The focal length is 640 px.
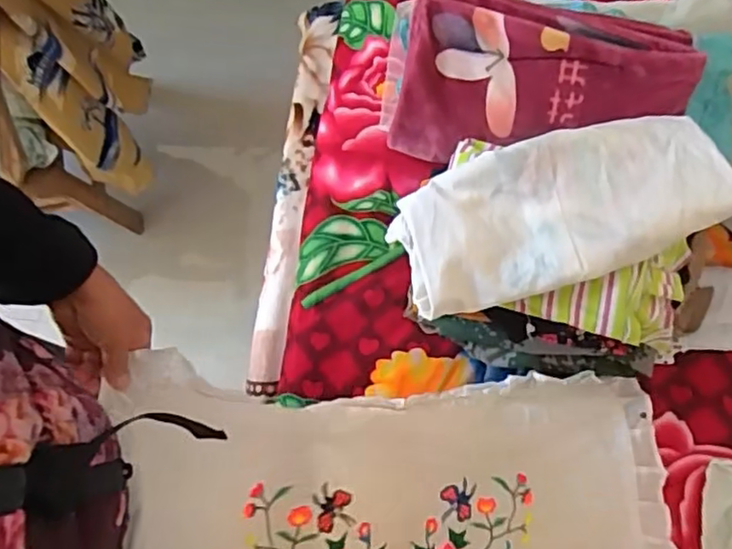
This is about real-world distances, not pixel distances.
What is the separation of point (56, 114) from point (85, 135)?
0.210 feet

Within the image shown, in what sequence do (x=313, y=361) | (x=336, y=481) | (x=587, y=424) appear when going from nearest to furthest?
(x=336, y=481), (x=587, y=424), (x=313, y=361)

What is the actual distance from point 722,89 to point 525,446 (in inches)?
19.41

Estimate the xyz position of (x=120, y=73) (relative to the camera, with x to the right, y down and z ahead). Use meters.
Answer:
(-0.439, -0.365, 1.187)

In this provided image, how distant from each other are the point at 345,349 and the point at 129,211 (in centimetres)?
78.8

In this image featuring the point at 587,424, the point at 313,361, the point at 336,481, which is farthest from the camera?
the point at 313,361

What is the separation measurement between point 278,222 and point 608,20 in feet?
1.790

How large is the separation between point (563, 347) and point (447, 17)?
0.412 m

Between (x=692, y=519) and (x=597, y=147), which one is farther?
(x=692, y=519)

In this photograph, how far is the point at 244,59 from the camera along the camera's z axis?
181.0 cm

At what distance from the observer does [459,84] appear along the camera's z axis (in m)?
0.759

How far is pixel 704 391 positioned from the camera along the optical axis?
31.02 inches

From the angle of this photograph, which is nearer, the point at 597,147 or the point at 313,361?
the point at 597,147

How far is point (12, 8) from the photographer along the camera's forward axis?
94.0 cm

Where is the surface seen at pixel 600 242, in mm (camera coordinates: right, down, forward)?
(230, -32, 609)

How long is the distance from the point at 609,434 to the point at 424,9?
22.08 inches

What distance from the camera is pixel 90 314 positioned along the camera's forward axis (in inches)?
22.07

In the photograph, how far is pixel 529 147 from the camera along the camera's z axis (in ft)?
2.129

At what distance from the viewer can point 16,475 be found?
0.305m

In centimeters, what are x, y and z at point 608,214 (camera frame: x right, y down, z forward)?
(23.9, -5.9, 61.0)

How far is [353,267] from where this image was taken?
876 millimetres

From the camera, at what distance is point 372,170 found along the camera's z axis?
0.891 metres

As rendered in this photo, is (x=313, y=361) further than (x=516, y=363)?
Yes
